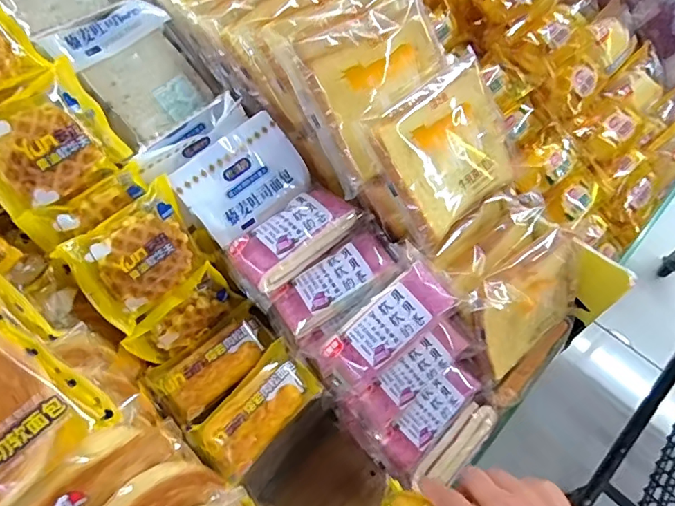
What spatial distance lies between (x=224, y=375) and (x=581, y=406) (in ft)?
3.723

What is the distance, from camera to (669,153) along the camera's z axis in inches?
25.51

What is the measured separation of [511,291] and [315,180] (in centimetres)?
22.2

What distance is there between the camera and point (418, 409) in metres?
0.492

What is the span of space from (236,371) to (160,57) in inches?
12.54

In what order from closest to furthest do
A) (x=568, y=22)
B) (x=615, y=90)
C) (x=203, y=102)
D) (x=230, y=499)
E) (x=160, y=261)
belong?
(x=230, y=499) < (x=160, y=261) < (x=203, y=102) < (x=568, y=22) < (x=615, y=90)

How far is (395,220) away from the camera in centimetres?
48.4

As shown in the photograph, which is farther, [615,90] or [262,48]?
[615,90]

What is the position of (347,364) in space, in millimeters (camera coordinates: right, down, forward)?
(9, 100, 450)

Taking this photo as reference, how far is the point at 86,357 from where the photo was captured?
413 millimetres

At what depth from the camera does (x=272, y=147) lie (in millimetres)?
486

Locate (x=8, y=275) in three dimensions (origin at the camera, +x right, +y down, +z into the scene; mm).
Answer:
(-271, 19, 414)

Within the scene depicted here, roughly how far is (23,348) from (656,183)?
69.9 cm

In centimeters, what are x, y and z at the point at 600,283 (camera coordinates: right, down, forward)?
(27.1, 3.1, 51.8)

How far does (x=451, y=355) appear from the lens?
476 millimetres

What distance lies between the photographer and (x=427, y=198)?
469 mm

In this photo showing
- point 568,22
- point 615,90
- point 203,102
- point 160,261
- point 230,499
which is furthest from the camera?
point 615,90

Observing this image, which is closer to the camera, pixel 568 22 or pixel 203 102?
pixel 203 102

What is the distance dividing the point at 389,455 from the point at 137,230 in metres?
0.321

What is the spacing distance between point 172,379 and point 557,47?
0.535m

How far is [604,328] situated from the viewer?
1.425 m

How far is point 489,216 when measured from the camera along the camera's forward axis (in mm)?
543

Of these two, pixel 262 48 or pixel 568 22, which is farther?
pixel 568 22
